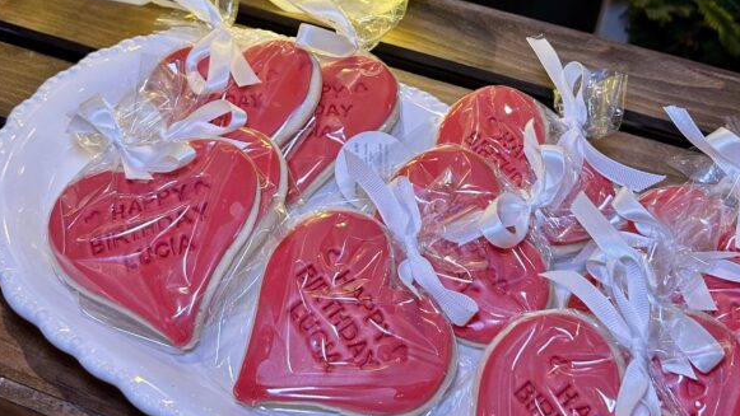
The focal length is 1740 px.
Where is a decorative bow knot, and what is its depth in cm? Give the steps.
Position in the image: (153, 134)
Edge pixels: (71, 131), (238, 127)
Apparent size = √((238 - 71)² + (131 - 127)²) = 167 px
Physical size ≈ 6.7 cm
Depth = focal length × physical size / apparent size = 1740 × 6.7 / 167 = 69.8 cm
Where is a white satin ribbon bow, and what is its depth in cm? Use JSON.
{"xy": [636, 323], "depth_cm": 64.1}
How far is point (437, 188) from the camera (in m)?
0.69
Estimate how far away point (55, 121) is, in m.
0.74
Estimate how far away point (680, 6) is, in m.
0.98
